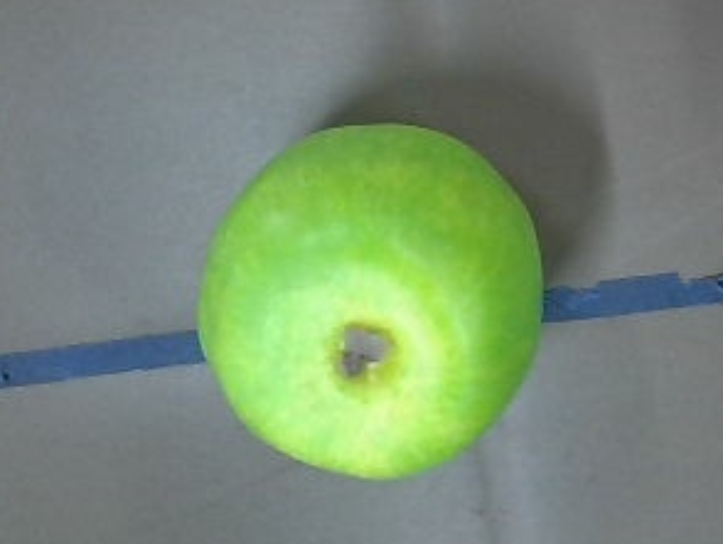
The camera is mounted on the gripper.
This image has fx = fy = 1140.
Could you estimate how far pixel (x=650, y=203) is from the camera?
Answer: 28.0 cm
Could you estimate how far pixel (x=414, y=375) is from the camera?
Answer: 23.8 cm
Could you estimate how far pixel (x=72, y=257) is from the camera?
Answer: 31.9 cm
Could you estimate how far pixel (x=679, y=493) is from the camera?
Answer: 30.6 cm
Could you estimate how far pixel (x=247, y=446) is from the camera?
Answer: 33.0 cm
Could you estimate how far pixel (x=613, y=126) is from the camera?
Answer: 27.5 cm
